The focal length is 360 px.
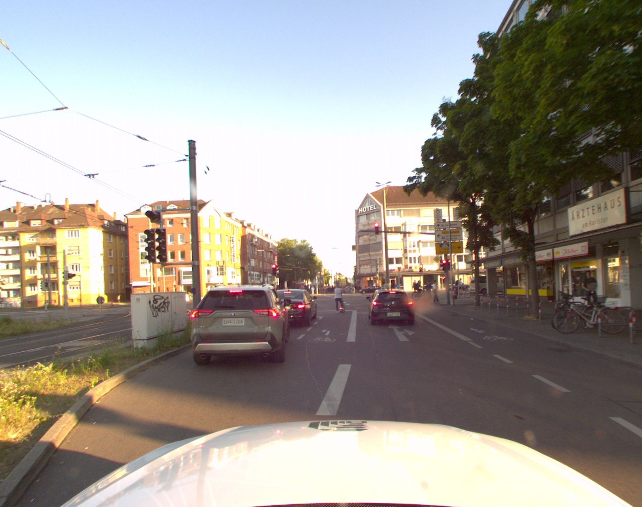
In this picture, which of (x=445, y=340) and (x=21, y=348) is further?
(x=21, y=348)

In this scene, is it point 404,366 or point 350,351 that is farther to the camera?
point 350,351

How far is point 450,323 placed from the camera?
563 inches

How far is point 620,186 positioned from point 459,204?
7507 mm

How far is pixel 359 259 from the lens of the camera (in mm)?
73466

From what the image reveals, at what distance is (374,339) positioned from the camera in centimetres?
1043

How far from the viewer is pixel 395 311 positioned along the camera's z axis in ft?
44.5

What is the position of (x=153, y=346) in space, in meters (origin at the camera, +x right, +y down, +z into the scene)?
(-4.05, 2.25, 8.70)

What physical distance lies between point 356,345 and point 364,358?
5.25 feet

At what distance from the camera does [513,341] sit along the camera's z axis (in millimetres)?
9427

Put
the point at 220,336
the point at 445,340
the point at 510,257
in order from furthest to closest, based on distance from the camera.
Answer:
the point at 510,257 > the point at 445,340 > the point at 220,336

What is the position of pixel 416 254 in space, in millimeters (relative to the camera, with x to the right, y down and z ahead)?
(18626, 333, 68372)

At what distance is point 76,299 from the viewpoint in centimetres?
6913

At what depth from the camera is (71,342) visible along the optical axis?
12.2 metres

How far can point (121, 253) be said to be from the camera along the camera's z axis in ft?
264

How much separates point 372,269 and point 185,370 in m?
65.1

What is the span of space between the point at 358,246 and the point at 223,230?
91.4ft

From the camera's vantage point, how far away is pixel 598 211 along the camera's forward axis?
13.7m

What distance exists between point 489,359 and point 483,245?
50.6ft

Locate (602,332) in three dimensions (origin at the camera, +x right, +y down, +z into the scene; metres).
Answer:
(7.95, 2.20, 9.66)

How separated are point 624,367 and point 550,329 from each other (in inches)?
193

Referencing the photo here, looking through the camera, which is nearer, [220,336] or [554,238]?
[220,336]

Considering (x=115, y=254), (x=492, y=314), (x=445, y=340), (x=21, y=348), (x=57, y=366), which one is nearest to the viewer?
(x=57, y=366)
